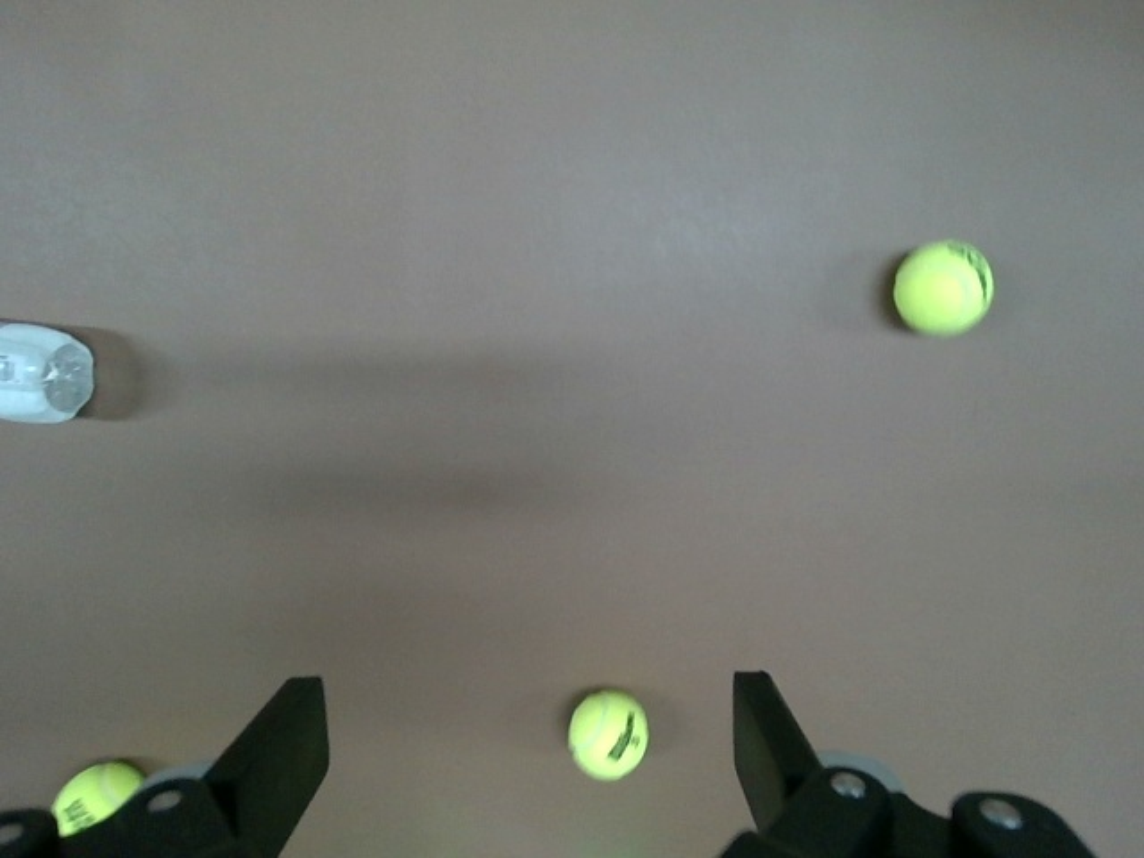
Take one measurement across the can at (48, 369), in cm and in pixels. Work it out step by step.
True span ≈ 7.2 cm
Edges: (48, 328), (48, 422)
Apparent span = 422 - 328 = 94 px
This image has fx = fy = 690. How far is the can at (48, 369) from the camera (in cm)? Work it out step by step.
Distance = focal length × true span / apparent span = 690 × 7.2 / 94 = 52.9 cm
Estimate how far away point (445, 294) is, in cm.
55.0
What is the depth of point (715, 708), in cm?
63.0
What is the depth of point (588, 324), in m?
0.554
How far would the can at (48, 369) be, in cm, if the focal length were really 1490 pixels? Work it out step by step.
Distance = focal length × true span / apparent span = 1490 × 7.2 / 94 = 114.1 cm
